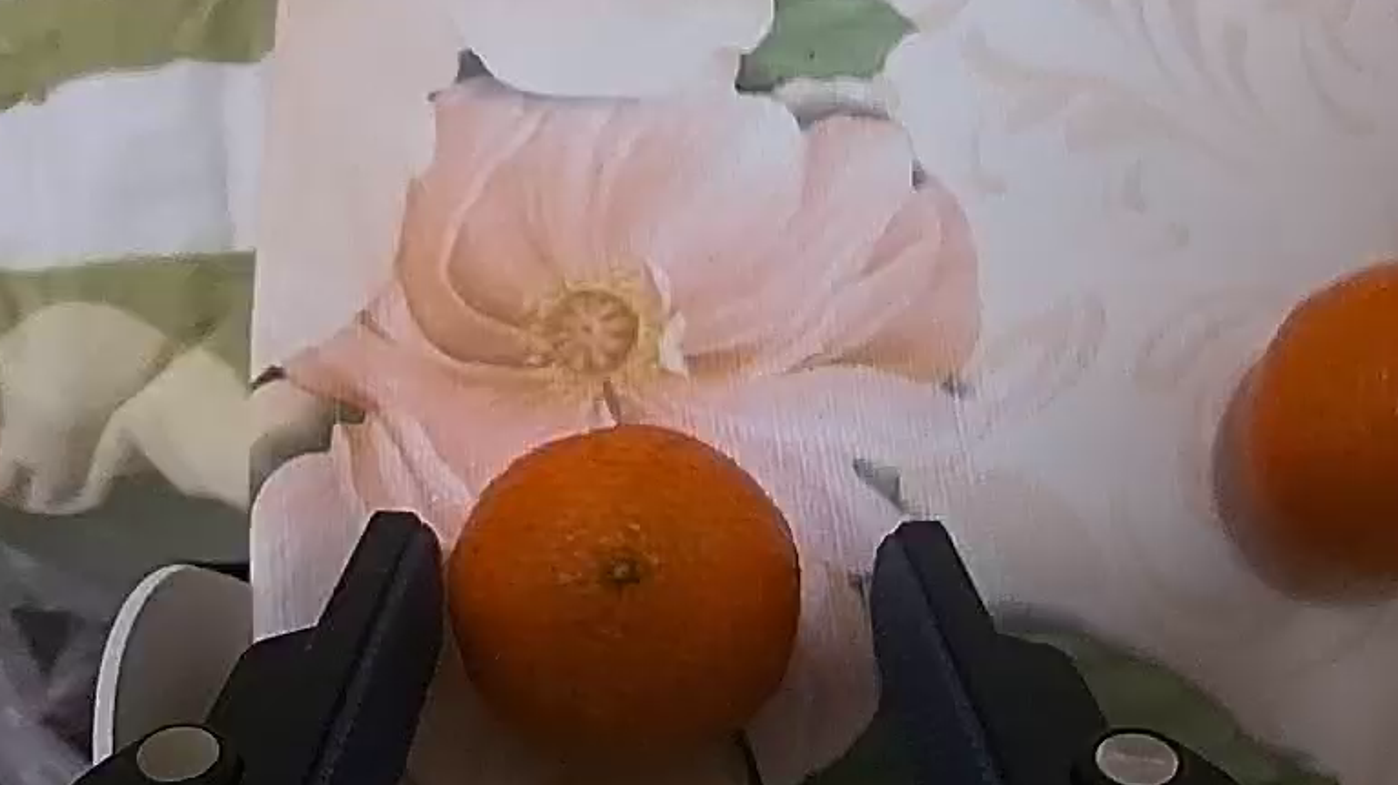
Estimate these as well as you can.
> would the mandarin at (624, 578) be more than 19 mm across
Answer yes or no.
yes
